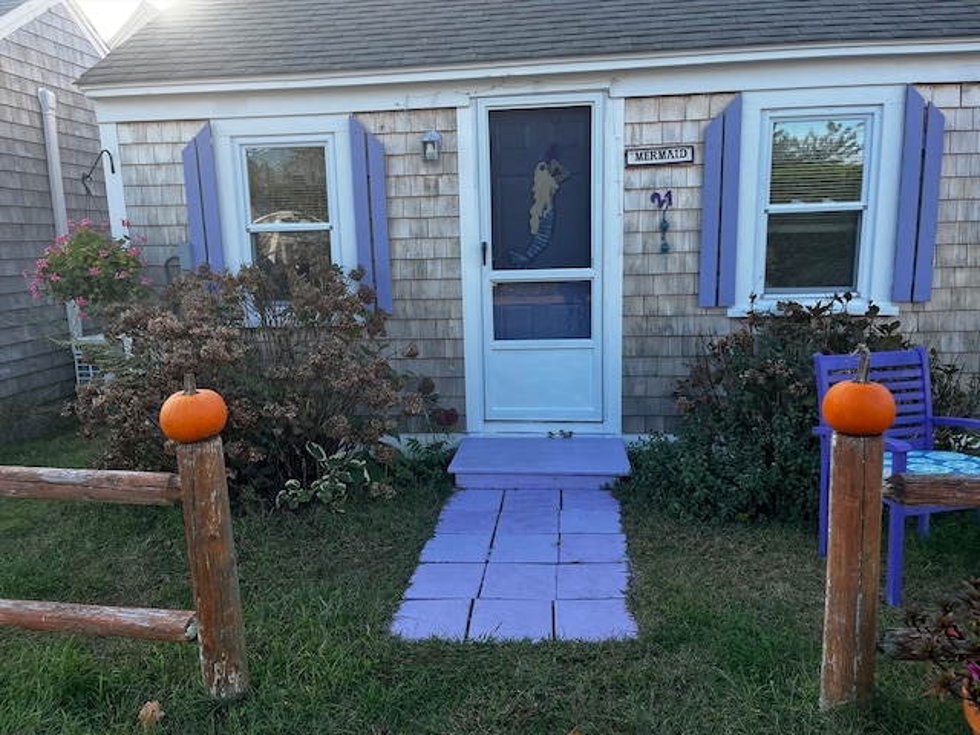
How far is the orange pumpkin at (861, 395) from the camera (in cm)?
198.1
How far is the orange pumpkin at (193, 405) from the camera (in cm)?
214.3
